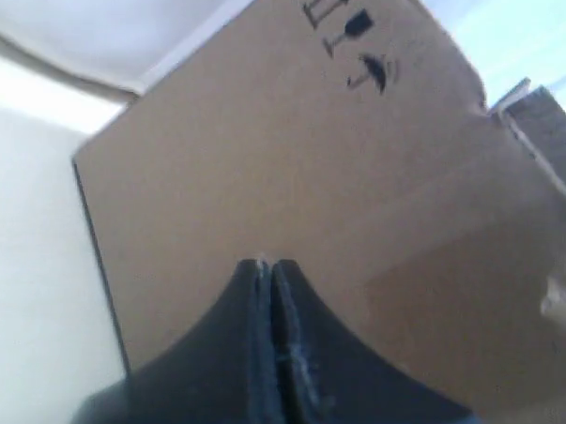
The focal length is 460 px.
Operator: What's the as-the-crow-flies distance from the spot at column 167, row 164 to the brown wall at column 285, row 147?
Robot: My estimate is 0.06 m.
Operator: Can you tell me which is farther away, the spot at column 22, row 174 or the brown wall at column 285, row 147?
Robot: The spot at column 22, row 174, by depth.
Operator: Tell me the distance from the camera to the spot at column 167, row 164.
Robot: 0.21 m from the camera.
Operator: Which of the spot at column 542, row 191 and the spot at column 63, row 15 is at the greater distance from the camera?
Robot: The spot at column 63, row 15 sits farther back.
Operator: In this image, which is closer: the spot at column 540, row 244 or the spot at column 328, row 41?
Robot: The closer one is the spot at column 540, row 244.
